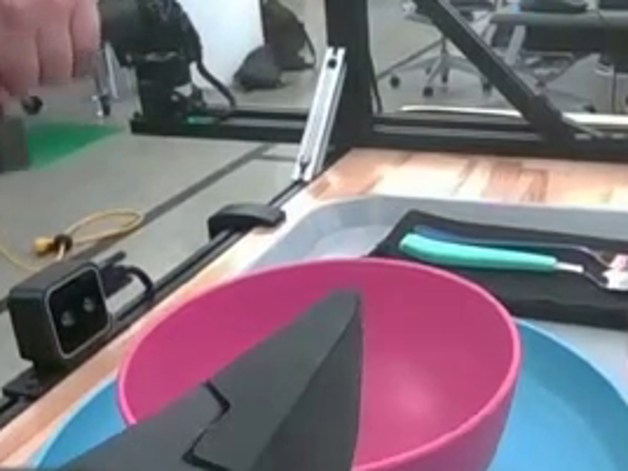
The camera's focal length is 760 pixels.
The spot at pixel x=369, y=174 is how far from the spot at pixel x=284, y=71? I need it in inches.

Approx. 164.5 in

Please tell me the depth of the spot at pixel x=190, y=87 as seen from the camera. I need it in inches.

Approx. 36.0 in

From the camera's point of view, which is nearer: the spot at pixel x=542, y=3 or the spot at pixel x=612, y=418?

The spot at pixel x=612, y=418

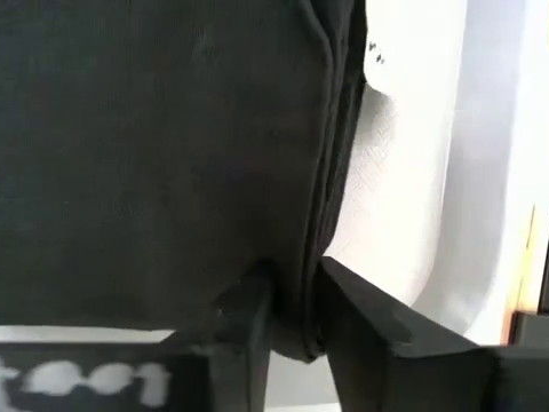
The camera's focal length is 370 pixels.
The spot at pixel x=204, y=116 is how far from the spot at pixel x=132, y=286? I need it in inches.

Approx. 2.3 in

Please tell me the depth of the spot at pixel x=255, y=169 as seen from the camera. I need it in inches.

Approx. 4.7 in

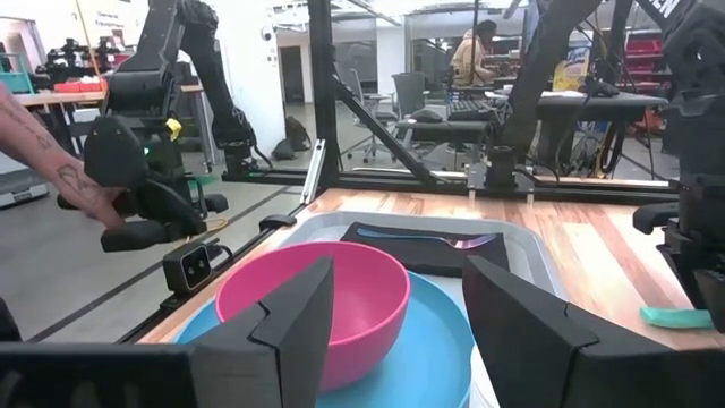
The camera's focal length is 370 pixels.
The spot at pixel x=147, y=294 is how far from the spot at pixel x=488, y=304? I need it in inches.

Approx. 84.6 in

Please tell me the depth of the spot at pixel x=510, y=156 as seen from the camera. I need it in inches.

Approx. 27.6 in

